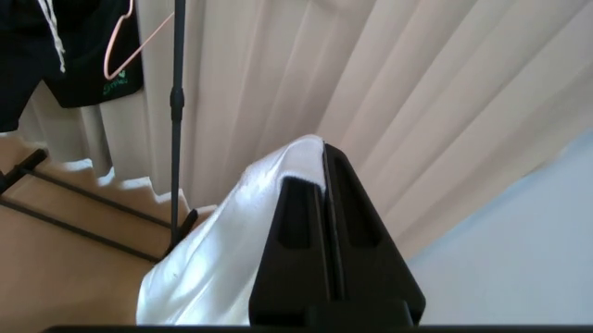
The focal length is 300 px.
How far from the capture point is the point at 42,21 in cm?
66.4

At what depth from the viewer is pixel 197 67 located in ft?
2.992

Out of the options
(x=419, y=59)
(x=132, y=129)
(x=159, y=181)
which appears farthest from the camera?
(x=159, y=181)

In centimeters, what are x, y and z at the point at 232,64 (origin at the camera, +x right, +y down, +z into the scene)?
(-18.6, -30.2, 87.7)

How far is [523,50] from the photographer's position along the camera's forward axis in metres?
0.645

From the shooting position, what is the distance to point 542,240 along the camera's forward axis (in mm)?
721

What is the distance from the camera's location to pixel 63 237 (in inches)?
45.41

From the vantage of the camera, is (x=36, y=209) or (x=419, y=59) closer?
(x=419, y=59)

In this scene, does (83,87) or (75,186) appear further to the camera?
(75,186)

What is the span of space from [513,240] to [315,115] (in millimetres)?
649

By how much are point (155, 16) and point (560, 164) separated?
1.127m

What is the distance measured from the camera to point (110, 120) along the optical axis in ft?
3.789

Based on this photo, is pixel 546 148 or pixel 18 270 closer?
pixel 546 148

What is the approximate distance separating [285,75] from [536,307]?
33.24 inches

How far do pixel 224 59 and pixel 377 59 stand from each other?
0.433 metres

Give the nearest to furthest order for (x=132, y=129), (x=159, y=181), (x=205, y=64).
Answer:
(x=205, y=64)
(x=132, y=129)
(x=159, y=181)

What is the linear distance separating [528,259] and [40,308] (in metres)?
1.491

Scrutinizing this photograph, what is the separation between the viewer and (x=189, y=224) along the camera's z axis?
1352 millimetres

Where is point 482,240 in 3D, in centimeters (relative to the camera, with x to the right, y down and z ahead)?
(56.5, 22.2, 89.5)

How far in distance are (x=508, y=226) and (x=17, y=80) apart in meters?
1.329

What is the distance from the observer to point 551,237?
0.703m

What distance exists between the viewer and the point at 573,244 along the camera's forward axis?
0.655 m

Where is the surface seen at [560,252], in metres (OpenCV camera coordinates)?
(0.605, 0.198, 0.673)
